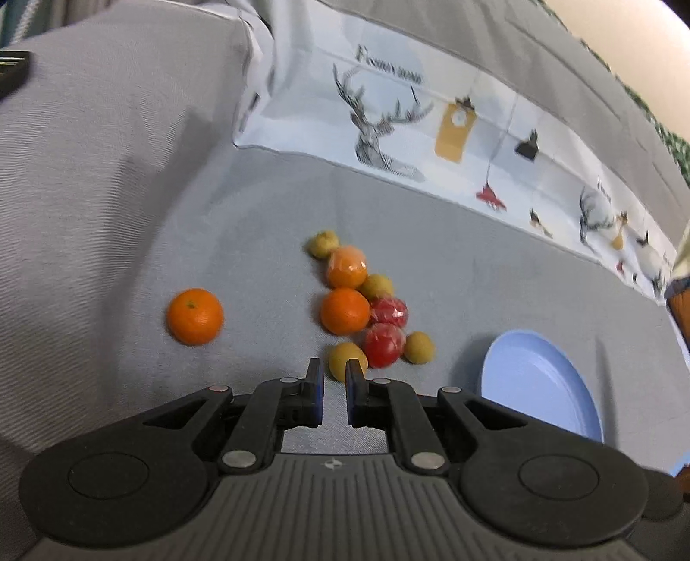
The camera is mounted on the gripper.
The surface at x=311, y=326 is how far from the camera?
Roughly 248 millimeters from the viewpoint.
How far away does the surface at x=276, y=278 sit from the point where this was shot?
It's 267 millimeters away.
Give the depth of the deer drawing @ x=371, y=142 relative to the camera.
498 millimeters.
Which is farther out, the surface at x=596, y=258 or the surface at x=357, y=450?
The surface at x=596, y=258 is the farther one.
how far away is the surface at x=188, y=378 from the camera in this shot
I'd estimate 187 millimeters.
